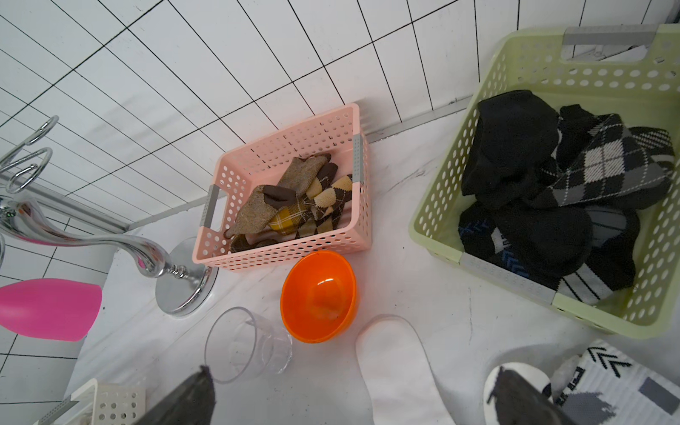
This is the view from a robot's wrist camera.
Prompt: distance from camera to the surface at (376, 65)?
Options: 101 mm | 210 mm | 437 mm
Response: 437 mm

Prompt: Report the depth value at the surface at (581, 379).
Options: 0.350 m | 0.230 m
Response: 0.230 m

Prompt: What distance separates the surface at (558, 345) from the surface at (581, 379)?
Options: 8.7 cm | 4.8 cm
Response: 4.8 cm

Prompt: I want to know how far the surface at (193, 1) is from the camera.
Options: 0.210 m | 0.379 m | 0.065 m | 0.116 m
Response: 0.379 m

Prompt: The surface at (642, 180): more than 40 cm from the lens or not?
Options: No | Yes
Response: No

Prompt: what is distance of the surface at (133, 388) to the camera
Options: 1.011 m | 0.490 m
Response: 0.490 m

